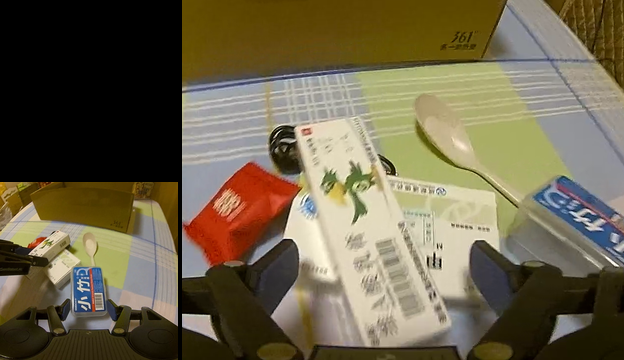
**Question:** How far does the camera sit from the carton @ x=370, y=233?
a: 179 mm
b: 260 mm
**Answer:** a: 179 mm

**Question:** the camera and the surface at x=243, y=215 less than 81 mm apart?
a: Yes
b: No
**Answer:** b: No

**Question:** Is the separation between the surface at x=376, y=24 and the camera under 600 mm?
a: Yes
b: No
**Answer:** a: Yes

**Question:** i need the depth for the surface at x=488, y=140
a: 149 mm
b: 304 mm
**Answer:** b: 304 mm

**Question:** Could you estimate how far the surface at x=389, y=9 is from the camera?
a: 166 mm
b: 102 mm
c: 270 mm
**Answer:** c: 270 mm

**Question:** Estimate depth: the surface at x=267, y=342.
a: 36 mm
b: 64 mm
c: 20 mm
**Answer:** b: 64 mm

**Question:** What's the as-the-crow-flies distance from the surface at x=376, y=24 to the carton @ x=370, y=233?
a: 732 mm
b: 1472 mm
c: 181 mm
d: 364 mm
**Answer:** c: 181 mm

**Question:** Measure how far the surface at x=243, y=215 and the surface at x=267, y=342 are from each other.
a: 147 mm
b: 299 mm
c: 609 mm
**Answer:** a: 147 mm

